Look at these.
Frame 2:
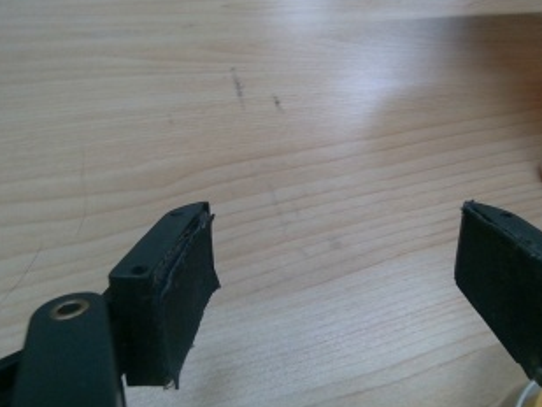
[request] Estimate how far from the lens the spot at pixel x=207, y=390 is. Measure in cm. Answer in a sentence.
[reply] The range from the camera to the spot at pixel x=207, y=390 is 13.6 centimeters.
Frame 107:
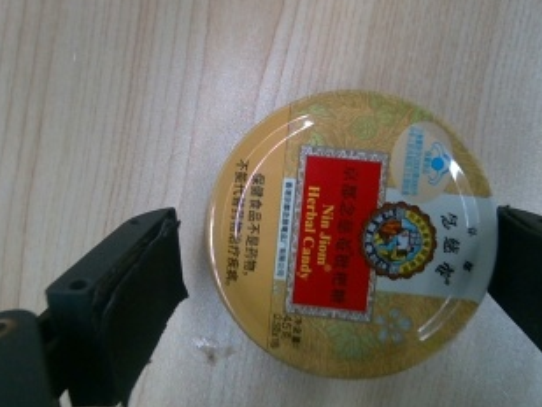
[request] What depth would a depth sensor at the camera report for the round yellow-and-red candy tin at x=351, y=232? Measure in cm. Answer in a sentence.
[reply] The camera is separated from the round yellow-and-red candy tin at x=351, y=232 by 9.1 centimeters.
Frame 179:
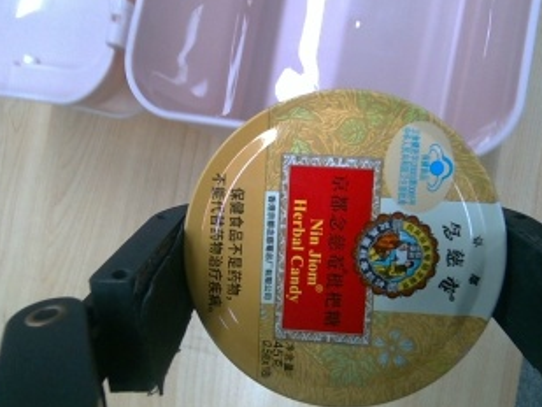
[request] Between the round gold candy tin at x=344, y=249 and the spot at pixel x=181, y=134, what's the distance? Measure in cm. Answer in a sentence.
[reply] Between the round gold candy tin at x=344, y=249 and the spot at pixel x=181, y=134, the distance is 24.2 centimeters.
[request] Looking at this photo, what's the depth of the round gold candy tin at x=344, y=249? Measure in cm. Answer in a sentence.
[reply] The camera sees the round gold candy tin at x=344, y=249 at a depth of 7.7 centimeters.
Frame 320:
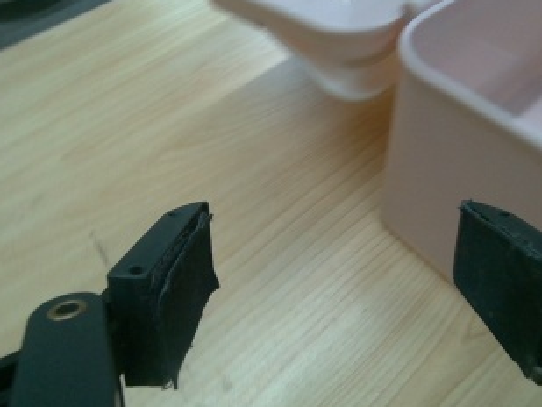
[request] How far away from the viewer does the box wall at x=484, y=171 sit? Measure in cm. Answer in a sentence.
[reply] In this image, the depth of the box wall at x=484, y=171 is roughly 15.4 centimeters.
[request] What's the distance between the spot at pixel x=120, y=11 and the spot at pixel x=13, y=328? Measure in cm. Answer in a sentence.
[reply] The distance of the spot at pixel x=120, y=11 from the spot at pixel x=13, y=328 is about 33.2 centimeters.
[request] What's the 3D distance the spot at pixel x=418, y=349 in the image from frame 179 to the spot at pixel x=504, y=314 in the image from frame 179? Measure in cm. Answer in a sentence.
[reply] The estimated distance from the spot at pixel x=504, y=314 in the image from frame 179 to the spot at pixel x=418, y=349 in the image from frame 179 is 2.3 centimeters.
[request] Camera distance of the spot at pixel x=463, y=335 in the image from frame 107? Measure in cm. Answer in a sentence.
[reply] Relative to the camera, the spot at pixel x=463, y=335 in the image from frame 107 sits at a depth of 11.1 centimeters.
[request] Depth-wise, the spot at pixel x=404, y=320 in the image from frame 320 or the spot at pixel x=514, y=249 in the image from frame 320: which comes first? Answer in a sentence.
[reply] Between the spot at pixel x=404, y=320 in the image from frame 320 and the spot at pixel x=514, y=249 in the image from frame 320, the lens is nearest to the spot at pixel x=514, y=249 in the image from frame 320.
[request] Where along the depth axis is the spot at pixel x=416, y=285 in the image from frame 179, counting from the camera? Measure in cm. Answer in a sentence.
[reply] The camera depth at the spot at pixel x=416, y=285 in the image from frame 179 is 7.6 centimeters.
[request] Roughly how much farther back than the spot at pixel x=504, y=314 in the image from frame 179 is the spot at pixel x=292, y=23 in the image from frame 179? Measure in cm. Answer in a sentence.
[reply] Along the optical axis, the spot at pixel x=292, y=23 in the image from frame 179 is offset behind the spot at pixel x=504, y=314 in the image from frame 179 by 19.8 centimeters.
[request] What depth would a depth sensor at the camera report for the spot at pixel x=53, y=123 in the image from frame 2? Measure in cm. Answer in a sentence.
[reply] Relative to the camera, the spot at pixel x=53, y=123 in the image from frame 2 sits at a depth of 21.0 centimeters.
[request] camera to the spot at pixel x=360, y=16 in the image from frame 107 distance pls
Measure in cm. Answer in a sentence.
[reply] The picture puts the spot at pixel x=360, y=16 in the image from frame 107 at a depth of 11.1 centimeters.
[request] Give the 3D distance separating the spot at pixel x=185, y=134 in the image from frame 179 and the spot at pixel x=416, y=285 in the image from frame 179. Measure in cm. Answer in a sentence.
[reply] A string stretched from the spot at pixel x=185, y=134 in the image from frame 179 to the spot at pixel x=416, y=285 in the image from frame 179 would measure 24.8 centimeters.
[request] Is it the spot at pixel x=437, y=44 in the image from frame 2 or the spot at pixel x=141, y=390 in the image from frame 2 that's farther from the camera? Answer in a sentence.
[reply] For the spot at pixel x=437, y=44 in the image from frame 2 versus the spot at pixel x=141, y=390 in the image from frame 2, the deeper object is the spot at pixel x=437, y=44 in the image from frame 2.
